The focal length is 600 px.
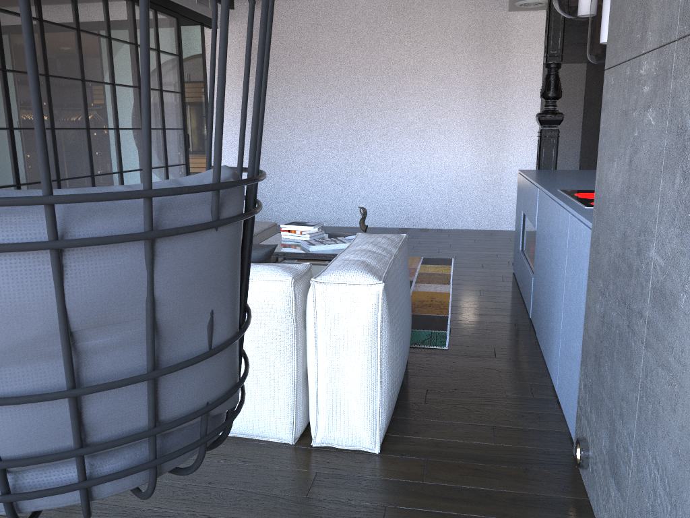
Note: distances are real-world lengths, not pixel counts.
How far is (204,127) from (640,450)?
691 centimetres

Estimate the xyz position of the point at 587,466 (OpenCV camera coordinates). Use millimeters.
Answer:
(786, 658, 1933)

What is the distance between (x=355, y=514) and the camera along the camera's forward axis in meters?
1.85

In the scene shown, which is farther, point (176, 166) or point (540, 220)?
point (176, 166)

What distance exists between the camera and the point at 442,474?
6.77 feet

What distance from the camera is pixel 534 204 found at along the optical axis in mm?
3714

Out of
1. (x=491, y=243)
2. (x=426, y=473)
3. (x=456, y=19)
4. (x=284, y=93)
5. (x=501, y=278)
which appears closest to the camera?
(x=426, y=473)

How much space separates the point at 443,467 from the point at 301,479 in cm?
50

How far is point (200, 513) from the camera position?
1863 millimetres

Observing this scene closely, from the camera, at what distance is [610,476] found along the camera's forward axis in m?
1.66

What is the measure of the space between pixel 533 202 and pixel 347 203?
378 centimetres

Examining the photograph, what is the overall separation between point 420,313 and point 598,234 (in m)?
2.01

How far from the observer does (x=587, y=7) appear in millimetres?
3176

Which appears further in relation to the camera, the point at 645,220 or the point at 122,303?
the point at 645,220

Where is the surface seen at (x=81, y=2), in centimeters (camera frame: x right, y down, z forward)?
(-206, -204, 468)

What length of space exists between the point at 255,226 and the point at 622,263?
382 cm

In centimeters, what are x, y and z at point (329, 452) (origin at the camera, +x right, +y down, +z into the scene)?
(-6, 70, 221)

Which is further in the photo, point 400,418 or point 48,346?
point 400,418

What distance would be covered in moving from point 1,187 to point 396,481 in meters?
3.30

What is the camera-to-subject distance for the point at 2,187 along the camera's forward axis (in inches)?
154

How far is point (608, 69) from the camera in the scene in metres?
1.84

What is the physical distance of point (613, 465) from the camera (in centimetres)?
163

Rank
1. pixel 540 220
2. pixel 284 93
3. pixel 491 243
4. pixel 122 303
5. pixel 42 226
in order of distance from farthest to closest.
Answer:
1. pixel 284 93
2. pixel 491 243
3. pixel 540 220
4. pixel 122 303
5. pixel 42 226
